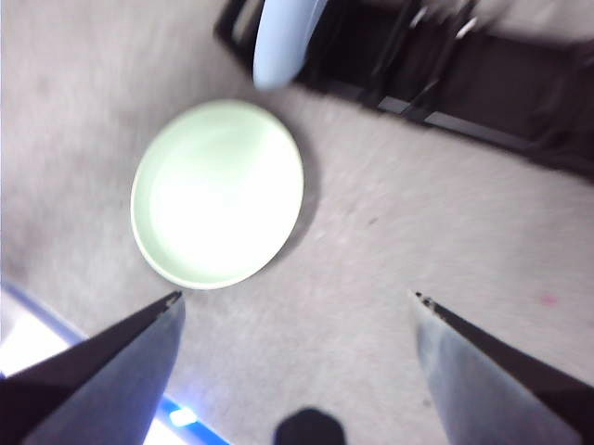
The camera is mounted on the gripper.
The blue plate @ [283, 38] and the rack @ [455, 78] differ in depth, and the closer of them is the blue plate.
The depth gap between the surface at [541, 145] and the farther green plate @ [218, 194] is 11.1 centimetres.
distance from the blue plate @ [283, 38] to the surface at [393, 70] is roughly 14.6 centimetres
